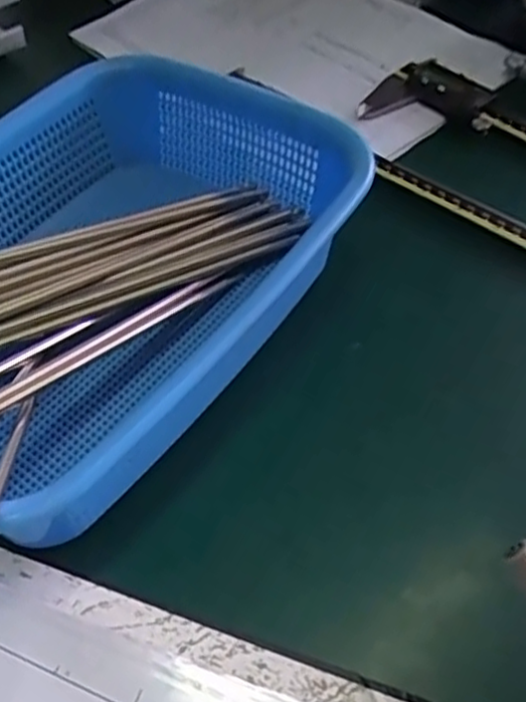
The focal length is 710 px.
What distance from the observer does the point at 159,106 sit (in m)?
0.443

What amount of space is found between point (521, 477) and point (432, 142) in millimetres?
257

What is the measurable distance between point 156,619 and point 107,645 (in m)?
0.033

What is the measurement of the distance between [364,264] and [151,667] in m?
0.290

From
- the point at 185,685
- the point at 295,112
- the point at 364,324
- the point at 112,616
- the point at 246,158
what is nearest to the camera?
the point at 185,685

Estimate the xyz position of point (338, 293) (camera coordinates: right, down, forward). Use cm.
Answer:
(5.0, -3.9, 50.2)

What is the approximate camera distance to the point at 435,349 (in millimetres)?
499

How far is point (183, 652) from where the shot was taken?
0.955ft

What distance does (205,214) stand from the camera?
420 millimetres

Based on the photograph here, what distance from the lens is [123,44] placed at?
0.569 meters

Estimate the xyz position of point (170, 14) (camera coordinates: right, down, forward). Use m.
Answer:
(-0.076, -0.267, 0.576)

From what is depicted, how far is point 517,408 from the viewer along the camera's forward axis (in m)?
0.517

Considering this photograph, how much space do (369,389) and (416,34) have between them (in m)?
0.261

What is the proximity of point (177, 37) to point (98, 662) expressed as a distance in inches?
19.10

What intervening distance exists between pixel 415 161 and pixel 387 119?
38 millimetres

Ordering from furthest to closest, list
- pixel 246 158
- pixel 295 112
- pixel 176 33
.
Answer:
1. pixel 176 33
2. pixel 246 158
3. pixel 295 112

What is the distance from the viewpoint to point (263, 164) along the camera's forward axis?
1.412 ft

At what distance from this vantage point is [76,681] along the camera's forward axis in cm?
26.1

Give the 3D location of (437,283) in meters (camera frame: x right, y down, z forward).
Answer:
(0.104, -0.040, 0.454)

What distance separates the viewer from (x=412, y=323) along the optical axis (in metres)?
0.490

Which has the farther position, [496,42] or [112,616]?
[496,42]

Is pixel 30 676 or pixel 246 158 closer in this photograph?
pixel 30 676

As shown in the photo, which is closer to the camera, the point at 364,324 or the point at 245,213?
the point at 245,213
